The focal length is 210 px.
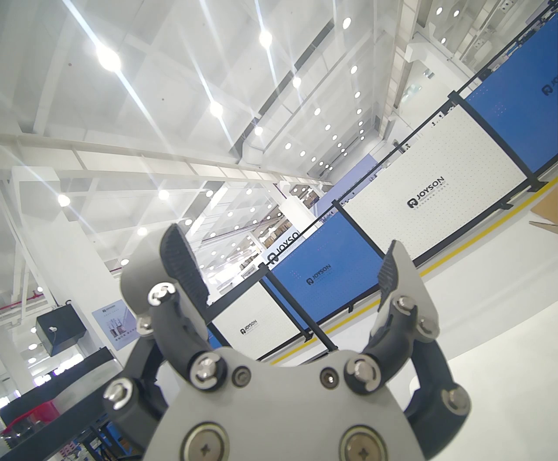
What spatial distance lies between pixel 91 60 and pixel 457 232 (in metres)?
7.992

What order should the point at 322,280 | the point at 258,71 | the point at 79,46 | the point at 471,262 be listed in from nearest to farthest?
the point at 471,262
the point at 322,280
the point at 79,46
the point at 258,71

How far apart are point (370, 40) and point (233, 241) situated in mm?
12269

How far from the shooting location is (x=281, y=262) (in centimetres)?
283.2

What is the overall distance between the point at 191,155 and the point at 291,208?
5.418 metres

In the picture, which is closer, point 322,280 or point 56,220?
point 322,280

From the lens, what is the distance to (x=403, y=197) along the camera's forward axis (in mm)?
2179

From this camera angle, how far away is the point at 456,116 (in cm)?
186.1

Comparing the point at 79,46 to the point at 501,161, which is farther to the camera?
the point at 79,46

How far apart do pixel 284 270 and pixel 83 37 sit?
22.191 feet

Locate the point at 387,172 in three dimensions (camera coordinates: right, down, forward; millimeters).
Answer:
(1091, -620, 2193)

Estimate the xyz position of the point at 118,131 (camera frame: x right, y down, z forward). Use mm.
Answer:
(-5166, -3099, 6204)

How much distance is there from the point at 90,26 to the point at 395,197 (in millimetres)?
7129

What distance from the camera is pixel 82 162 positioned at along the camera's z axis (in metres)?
5.149

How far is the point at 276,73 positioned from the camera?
26.788ft

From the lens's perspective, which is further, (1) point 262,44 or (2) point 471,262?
(1) point 262,44

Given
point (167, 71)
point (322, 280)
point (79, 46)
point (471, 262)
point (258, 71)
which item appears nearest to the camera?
point (471, 262)

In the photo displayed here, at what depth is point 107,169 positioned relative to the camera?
5.619 m

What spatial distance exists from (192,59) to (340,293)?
7.719 m

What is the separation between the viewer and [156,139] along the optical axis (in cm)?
721.6

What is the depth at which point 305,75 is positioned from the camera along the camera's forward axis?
29.285 feet

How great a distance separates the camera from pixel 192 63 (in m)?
6.097

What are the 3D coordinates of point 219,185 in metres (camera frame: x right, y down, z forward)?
(-3.283, -2.275, 10.480)
